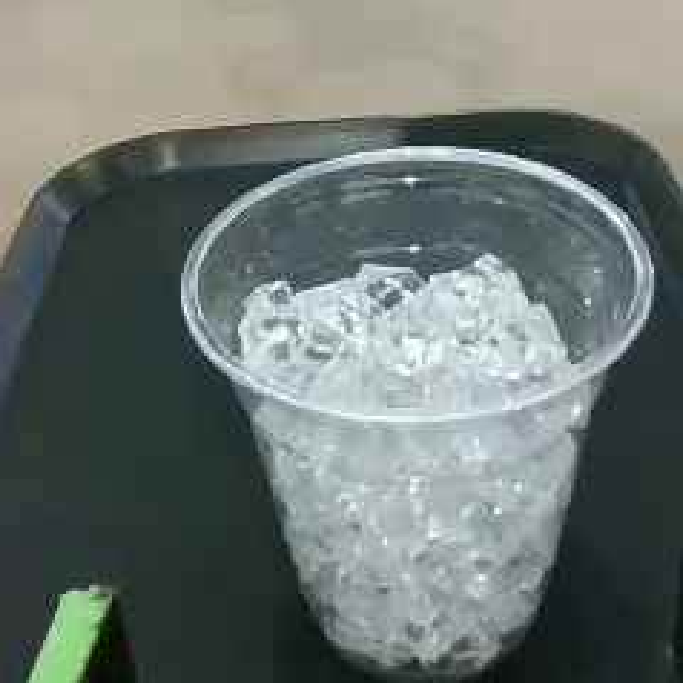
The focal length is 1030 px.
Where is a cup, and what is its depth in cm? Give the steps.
Position in the image: (417, 314)
Opposite edges: (305, 589), (468, 151)
Span in pixels = √((468 − 305)² + (589 − 151)²) = 467 px
Actual span ≈ 10.7 cm
Distance = focal length × actual span / span in pixels = 1030 × 10.7 / 467 = 23.6 cm
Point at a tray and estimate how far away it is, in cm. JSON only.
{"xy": [84, 457], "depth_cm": 31.2}
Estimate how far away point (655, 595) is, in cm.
25.2
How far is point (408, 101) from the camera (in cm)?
49.6
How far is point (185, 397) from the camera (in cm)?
33.3
